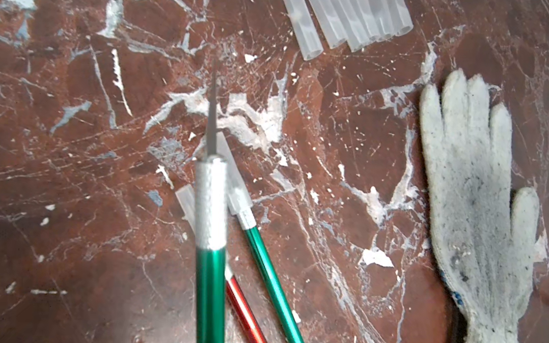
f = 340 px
### Which is nearer to the camera, would you say: the point at (493,311) or the point at (548,268)?
A) the point at (493,311)
B) the point at (548,268)
A

### Determine the additional camera distance of the point at (380,61) over the green knife at (278,298).
A) 5 inches
B) 4 inches
B

### How far is the point at (400,71) from me, looking through this camera?
A) 11 inches
B) 30 inches
C) 49 inches
D) 18 inches
A

### Estimate how far the point at (400,71) lies from the green knife at (278,298) in the physical scene.
A) 2 inches
B) 8 inches
C) 4 inches
D) 16 inches
B

### Report the point-to-point distance between the point at (493,311) and the point at (380,61).
A) 4 inches
B) 8 inches
B

### Which sits further from the lens, the point at (222,236) or the point at (403,107)?
A) the point at (403,107)
B) the point at (222,236)
A

### Depth of the point at (98,5) from the viewer?
A) 6 inches
B) 13 inches
C) 9 inches
A

